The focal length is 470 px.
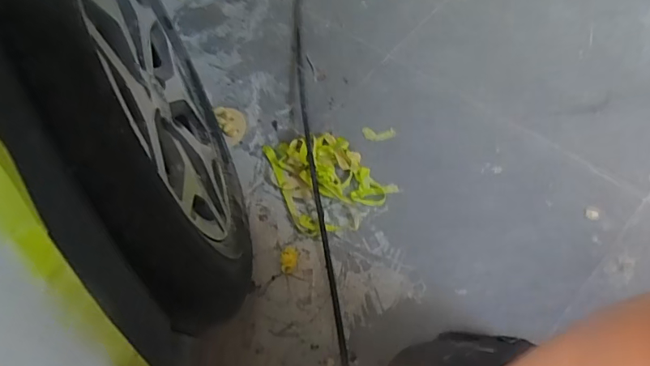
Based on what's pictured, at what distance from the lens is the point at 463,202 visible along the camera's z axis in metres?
0.883

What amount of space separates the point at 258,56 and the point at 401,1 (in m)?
0.385

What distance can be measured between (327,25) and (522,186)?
638 mm

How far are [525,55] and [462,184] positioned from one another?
0.339m

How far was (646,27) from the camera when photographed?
96.3 cm

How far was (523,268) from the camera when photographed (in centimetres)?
80.1

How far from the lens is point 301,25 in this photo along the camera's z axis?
124.5 centimetres

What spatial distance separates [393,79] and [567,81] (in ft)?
1.161

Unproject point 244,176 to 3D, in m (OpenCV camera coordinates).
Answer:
(-0.168, -0.014, 0.981)

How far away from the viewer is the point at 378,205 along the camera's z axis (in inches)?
35.51

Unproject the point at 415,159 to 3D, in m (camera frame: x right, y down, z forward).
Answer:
(0.180, -0.046, 0.934)

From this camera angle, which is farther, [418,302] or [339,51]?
[339,51]

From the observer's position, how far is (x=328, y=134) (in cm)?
98.8

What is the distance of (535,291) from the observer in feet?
2.534

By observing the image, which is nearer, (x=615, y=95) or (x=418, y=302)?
(x=418, y=302)

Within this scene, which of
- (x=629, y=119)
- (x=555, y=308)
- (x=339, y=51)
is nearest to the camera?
(x=555, y=308)

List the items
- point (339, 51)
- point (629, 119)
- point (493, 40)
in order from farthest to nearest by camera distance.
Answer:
1. point (339, 51)
2. point (493, 40)
3. point (629, 119)

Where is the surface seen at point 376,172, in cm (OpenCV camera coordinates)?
(10.2, -2.2, 93.5)

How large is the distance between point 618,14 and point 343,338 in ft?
2.832

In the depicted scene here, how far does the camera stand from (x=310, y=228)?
90.4 cm

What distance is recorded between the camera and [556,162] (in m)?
0.880

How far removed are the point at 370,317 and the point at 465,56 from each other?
60.6 centimetres

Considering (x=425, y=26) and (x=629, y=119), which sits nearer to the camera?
(x=629, y=119)
